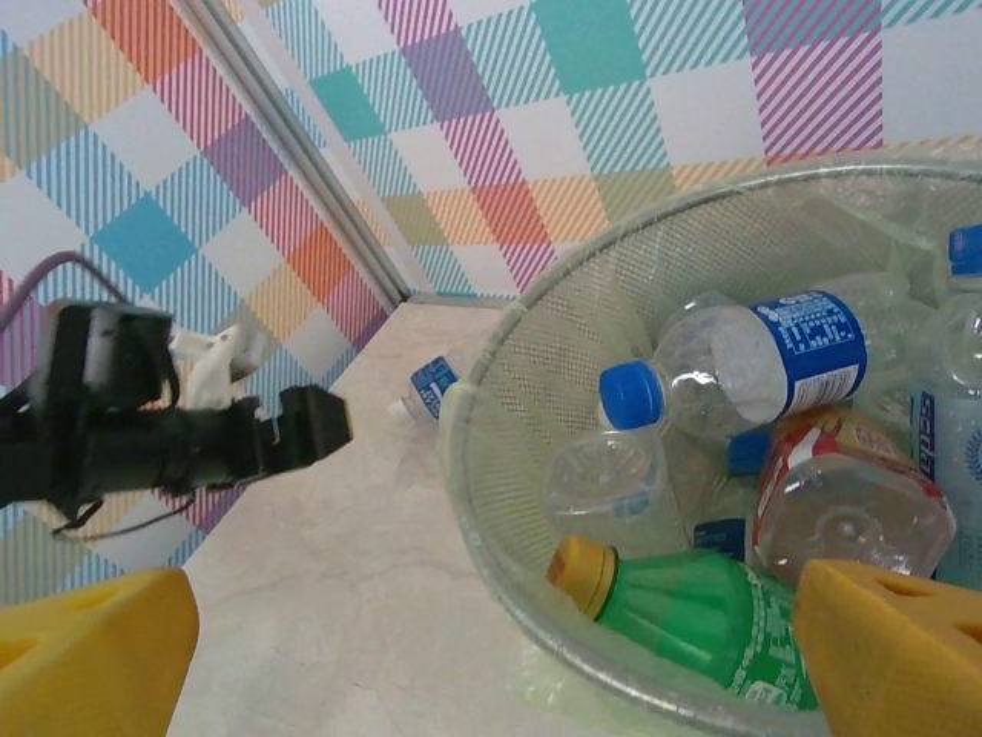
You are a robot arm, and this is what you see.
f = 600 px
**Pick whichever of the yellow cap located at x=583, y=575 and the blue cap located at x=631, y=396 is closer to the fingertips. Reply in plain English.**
That would be the yellow cap.

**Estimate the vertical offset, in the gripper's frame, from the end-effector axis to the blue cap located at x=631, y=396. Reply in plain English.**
The up/down offset of the blue cap located at x=631, y=396 from the tool axis, in the tool frame, is 2.3 inches down.

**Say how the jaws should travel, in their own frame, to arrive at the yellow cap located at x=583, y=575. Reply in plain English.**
Move 1.4 inches right, 3.6 inches down and 3.8 inches forward.

